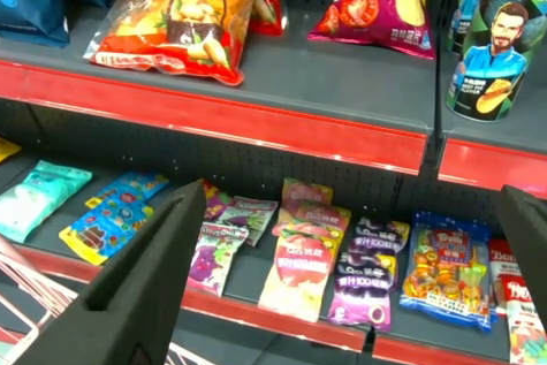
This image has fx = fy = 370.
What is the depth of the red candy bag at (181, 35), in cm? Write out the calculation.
Actual span ≈ 15.3 cm
Edge pixels: (111, 27), (243, 42)
Apparent span = √((243 - 111)² + (42 - 27)²) = 133 px
Depth = focal length · actual span / apparent span = 370 · 15.3 / 133 = 42.6 cm
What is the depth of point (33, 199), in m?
0.78
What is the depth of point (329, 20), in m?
0.49
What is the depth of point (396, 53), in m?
0.49
